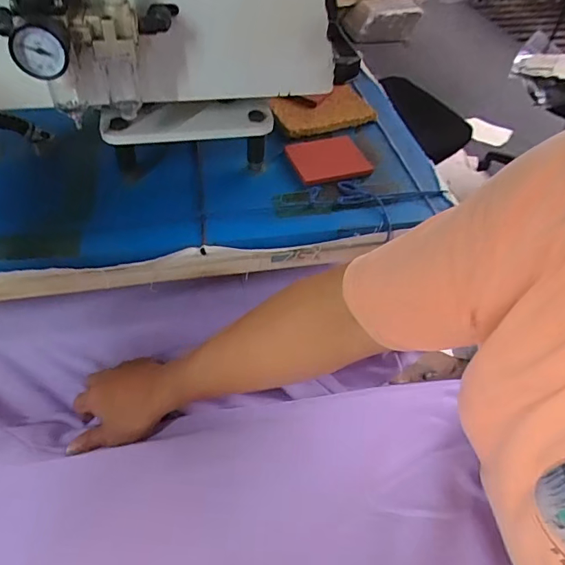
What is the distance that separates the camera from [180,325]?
22.16 inches

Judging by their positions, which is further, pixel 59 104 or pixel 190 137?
pixel 190 137

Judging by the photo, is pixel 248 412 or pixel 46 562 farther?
pixel 248 412

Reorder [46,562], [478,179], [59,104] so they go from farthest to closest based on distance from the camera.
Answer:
1. [478,179]
2. [59,104]
3. [46,562]

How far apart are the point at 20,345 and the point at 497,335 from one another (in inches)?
20.03

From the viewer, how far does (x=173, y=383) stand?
17.36 inches

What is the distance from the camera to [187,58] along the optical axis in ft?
1.49

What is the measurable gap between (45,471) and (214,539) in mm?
171

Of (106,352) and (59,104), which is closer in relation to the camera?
(59,104)

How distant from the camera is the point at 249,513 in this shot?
422 millimetres

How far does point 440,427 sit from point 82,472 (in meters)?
0.36

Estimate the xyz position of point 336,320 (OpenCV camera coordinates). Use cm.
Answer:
(4.8, 3.4, 40.5)

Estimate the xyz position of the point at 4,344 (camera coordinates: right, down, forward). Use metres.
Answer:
(-0.322, 0.071, 0.532)

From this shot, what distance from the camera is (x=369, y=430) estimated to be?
1.549 ft

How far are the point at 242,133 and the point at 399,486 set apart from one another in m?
0.40

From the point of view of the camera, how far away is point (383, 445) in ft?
1.51

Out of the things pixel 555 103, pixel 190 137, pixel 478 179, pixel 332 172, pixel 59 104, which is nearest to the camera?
pixel 59 104

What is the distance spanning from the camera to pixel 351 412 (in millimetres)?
493

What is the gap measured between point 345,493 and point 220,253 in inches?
10.46

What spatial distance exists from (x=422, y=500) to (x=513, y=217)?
0.964 feet

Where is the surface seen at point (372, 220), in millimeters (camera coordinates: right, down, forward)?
(101, -69, 518)

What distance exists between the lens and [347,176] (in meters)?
0.56

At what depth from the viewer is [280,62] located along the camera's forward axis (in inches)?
18.04
